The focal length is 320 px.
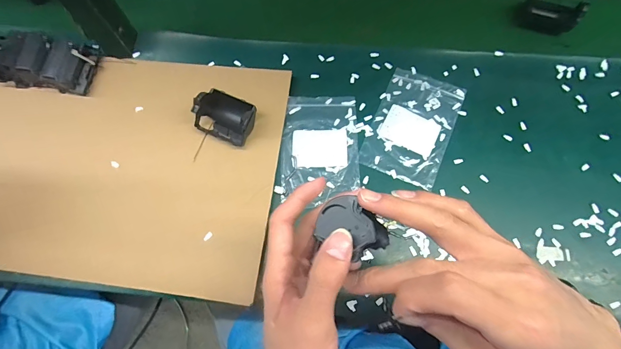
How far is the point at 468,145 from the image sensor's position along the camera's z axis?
16.36 inches

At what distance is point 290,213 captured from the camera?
0.241 m

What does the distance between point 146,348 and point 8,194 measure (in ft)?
2.394

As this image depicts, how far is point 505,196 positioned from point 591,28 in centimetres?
60.2

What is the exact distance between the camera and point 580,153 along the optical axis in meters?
0.406

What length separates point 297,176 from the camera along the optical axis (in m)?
0.409

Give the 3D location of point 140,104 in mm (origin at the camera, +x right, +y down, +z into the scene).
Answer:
(-237, -97, 453)

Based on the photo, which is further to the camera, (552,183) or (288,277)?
(552,183)

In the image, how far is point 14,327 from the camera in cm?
46.8

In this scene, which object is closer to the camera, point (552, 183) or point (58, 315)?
point (552, 183)

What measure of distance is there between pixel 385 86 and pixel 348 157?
11.8 cm

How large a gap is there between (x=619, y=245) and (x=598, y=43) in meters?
0.575

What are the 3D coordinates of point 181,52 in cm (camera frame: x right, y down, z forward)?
(-18.8, -17.8, 47.4)

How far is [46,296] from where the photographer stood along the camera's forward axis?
0.492m

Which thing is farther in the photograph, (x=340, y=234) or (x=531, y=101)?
(x=531, y=101)

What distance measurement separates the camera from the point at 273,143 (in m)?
0.413

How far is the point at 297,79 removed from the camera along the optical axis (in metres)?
0.456

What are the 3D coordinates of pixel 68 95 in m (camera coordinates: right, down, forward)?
(-0.341, -0.112, 0.457)

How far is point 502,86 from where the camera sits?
17.28 inches

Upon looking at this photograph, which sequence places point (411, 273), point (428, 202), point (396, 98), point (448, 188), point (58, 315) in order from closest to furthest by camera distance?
point (411, 273)
point (428, 202)
point (448, 188)
point (396, 98)
point (58, 315)

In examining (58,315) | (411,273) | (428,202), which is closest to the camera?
(411,273)

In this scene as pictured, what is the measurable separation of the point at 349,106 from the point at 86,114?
0.365 metres

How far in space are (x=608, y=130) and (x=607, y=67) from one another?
9.3 centimetres
